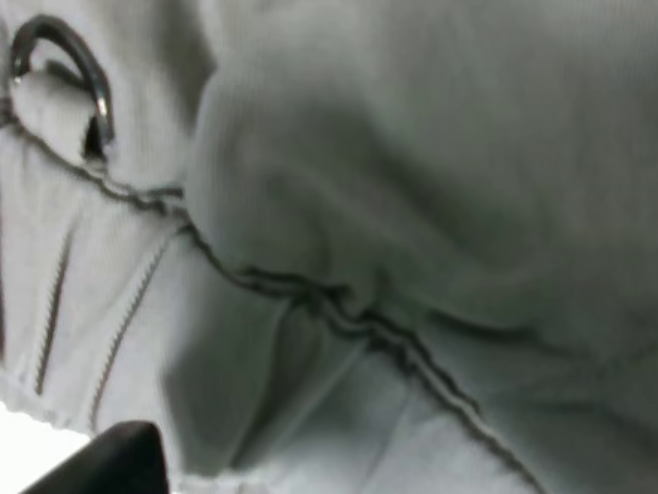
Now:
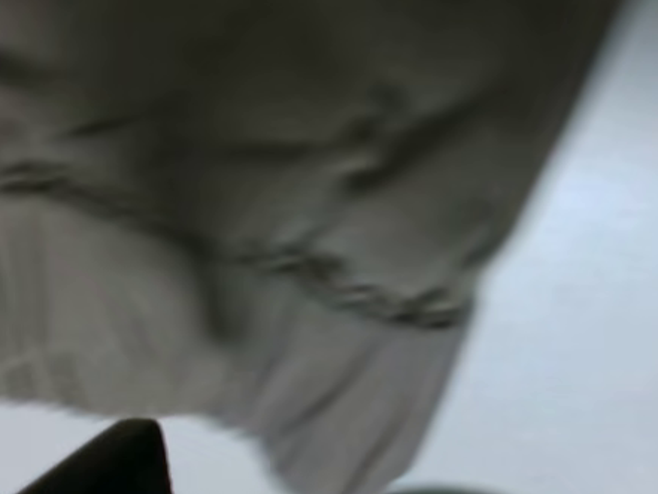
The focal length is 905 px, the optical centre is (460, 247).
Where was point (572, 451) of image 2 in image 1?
out of view
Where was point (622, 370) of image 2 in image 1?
out of view
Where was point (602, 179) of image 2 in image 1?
out of view
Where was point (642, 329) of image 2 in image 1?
out of view
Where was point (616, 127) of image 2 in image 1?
out of view
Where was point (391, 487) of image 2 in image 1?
out of view
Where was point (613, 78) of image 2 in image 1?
out of view
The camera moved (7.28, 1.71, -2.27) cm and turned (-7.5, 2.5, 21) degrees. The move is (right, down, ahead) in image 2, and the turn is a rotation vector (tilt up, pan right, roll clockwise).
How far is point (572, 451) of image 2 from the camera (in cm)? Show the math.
Match in image 1: out of view, so can't triangulate
Depth by eye ≈ 18.1 cm
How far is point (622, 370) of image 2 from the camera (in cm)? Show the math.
Match in image 1: out of view, so can't triangulate
Depth by eye ≈ 16.9 cm
